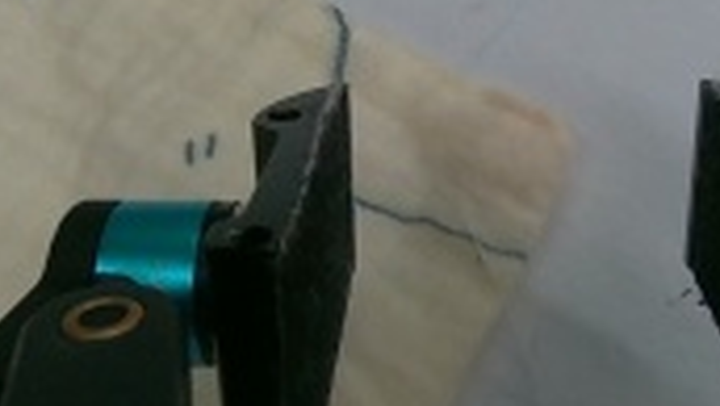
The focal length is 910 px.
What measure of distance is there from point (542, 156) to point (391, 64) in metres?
0.027

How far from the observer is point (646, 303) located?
117mm

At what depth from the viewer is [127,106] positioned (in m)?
0.137

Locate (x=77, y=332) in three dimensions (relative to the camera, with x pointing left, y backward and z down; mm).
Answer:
(20, -69, 9)

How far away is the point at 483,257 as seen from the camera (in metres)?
0.122

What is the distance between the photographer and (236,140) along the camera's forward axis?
133 mm

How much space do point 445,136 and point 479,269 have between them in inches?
0.80

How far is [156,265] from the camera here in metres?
0.078

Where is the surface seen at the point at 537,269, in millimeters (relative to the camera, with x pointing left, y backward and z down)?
(-24, -120, 9)

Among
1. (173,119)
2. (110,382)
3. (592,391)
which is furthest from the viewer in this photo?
(173,119)

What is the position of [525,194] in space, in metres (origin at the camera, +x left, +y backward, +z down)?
(-0.023, -0.124, -0.001)

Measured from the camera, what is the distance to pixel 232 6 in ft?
0.465

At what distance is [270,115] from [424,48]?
45 millimetres

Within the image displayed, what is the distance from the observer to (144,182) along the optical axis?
0.132m

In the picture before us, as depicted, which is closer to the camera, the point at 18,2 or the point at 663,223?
the point at 663,223

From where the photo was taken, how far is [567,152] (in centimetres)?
12.6

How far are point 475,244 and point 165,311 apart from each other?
6.0cm

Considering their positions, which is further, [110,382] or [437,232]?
[437,232]

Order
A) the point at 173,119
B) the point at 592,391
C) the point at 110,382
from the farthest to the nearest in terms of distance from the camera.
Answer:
the point at 173,119 → the point at 592,391 → the point at 110,382

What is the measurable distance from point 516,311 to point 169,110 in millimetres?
58

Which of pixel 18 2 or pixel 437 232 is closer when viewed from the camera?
pixel 437 232

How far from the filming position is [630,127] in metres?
0.126
